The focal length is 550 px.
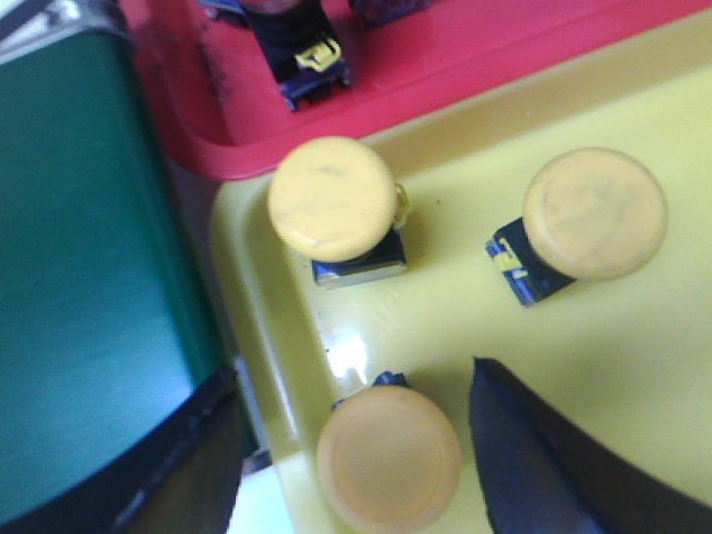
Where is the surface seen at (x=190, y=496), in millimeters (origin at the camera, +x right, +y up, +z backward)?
(-24, -33, -82)

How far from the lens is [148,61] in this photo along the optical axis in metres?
0.22

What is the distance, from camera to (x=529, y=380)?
0.724 feet

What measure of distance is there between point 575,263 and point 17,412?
167 millimetres

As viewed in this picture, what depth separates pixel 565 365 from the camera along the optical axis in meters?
0.22

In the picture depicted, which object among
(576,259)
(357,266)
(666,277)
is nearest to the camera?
(576,259)

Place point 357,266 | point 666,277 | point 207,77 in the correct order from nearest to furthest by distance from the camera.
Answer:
point 357,266 → point 666,277 → point 207,77

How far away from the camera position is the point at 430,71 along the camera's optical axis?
0.25 metres

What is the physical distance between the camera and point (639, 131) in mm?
235

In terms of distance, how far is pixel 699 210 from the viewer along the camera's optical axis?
0.744ft

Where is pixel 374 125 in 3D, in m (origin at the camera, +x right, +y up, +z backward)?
(0.007, 0.055, -0.212)

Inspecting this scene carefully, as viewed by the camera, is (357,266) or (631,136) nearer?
(357,266)

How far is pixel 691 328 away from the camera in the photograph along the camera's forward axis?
0.717 feet

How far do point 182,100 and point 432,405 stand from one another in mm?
157

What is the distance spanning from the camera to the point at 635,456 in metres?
0.21

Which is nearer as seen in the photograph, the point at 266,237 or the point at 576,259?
the point at 576,259

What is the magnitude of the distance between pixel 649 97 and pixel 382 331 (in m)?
0.15

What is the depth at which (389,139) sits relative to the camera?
0.705ft

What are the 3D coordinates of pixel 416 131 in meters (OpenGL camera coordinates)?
(0.024, 0.053, -0.216)

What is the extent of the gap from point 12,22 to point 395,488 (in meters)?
0.20

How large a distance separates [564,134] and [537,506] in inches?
7.52

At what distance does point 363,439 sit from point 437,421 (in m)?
0.02
